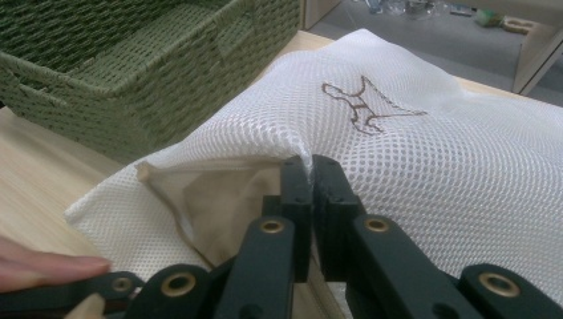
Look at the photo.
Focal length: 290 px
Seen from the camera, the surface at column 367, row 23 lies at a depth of 1.945 m.
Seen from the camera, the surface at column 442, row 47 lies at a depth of 1.778 m.
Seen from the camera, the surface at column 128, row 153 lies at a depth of 0.302 m.
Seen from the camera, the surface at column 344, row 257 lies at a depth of 0.076 m.
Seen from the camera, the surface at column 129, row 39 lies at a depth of 0.493 m.
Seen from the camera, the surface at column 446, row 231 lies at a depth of 0.128 m.
